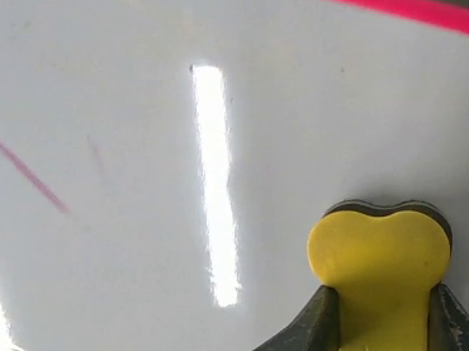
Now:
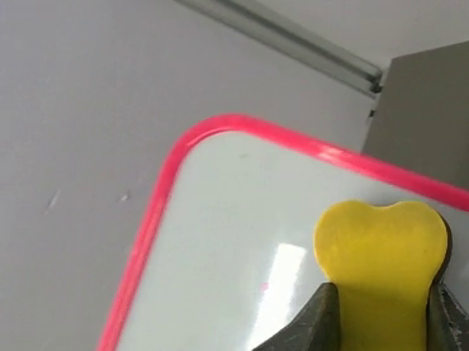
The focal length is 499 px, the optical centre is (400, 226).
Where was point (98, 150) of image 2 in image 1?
out of view
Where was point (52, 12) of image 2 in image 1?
out of view
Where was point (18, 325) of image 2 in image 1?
out of view
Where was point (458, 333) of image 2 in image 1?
on the gripper
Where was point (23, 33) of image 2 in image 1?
out of view
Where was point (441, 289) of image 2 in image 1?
on the gripper
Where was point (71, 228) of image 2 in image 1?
out of view
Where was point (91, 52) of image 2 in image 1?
out of view
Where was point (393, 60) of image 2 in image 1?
out of view
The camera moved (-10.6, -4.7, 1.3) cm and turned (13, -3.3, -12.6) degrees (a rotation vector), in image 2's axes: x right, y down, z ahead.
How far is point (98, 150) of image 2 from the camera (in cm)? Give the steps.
Match in image 1: out of view, so can't triangulate
Depth ≈ 48.0 cm
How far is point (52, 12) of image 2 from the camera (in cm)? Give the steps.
Match in image 1: out of view, so can't triangulate
Depth ≈ 44.2 cm
